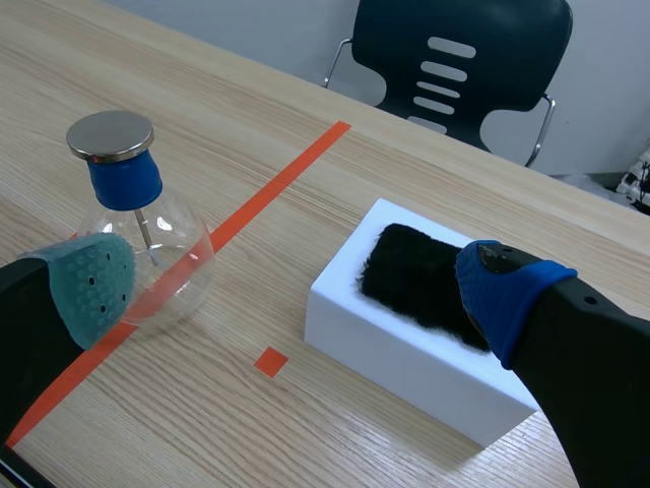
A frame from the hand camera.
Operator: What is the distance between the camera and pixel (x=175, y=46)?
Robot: 630 millimetres
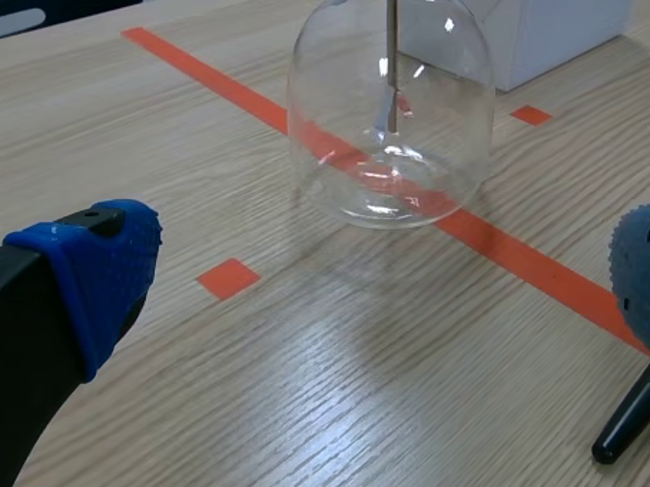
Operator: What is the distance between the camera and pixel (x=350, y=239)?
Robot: 259 millimetres
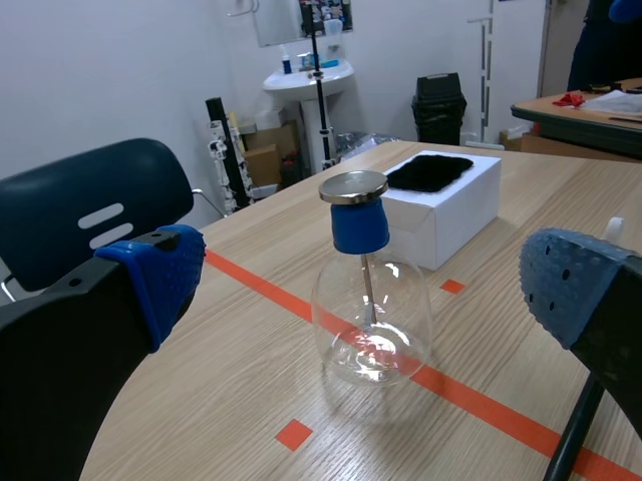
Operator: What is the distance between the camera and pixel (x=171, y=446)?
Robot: 288 millimetres
